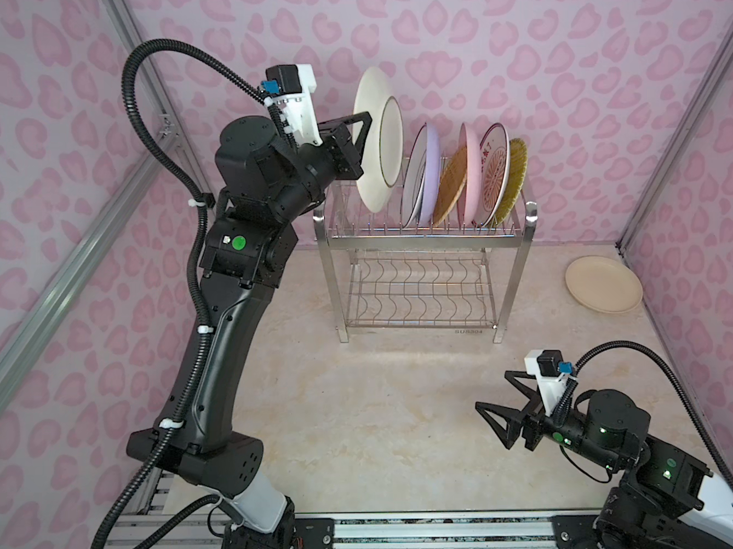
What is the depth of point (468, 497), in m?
0.80
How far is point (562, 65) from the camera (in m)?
0.88
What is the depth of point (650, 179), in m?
1.09
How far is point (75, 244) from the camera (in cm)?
69.1
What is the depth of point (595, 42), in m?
0.84
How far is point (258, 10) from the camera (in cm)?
79.7
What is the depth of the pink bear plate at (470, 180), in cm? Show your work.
Opposite edges: (467, 228), (473, 132)
Physical span ≈ 16.8 cm
Apparent span = √((473 - 467)² + (228 - 132)²) = 96 px
Focal length ≈ 410 px
Depth = focal length · physical span / apparent span = 410 · 16.8 / 96 = 71.8 cm
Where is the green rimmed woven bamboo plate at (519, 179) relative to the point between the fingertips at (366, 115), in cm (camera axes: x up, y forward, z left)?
-4.8, 15.8, -25.3
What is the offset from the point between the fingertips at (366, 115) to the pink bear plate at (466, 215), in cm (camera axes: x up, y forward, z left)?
-10.9, 17.7, -16.3
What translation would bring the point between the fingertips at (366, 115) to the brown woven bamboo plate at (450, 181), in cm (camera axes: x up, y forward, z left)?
-1.9, 29.6, -14.6
